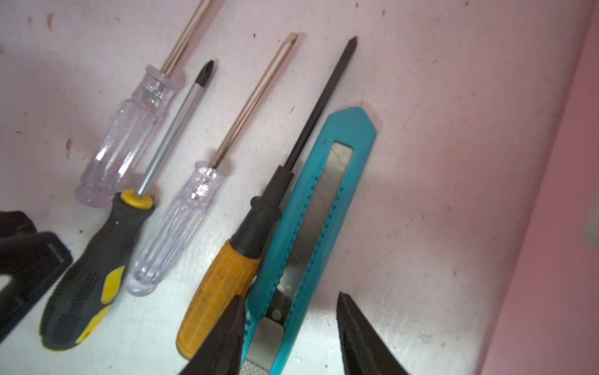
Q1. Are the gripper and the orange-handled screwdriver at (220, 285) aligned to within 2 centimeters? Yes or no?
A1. no

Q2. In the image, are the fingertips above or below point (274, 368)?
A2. above

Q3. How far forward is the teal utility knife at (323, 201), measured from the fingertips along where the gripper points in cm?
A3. 2.6

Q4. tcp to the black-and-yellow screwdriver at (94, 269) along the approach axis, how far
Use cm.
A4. 1.5

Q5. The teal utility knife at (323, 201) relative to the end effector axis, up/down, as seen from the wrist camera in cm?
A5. up by 3.6

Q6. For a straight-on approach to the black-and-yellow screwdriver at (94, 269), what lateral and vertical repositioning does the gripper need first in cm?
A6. left by 9.5 / up by 0.6

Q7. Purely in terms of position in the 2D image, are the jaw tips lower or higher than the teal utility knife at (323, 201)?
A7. lower

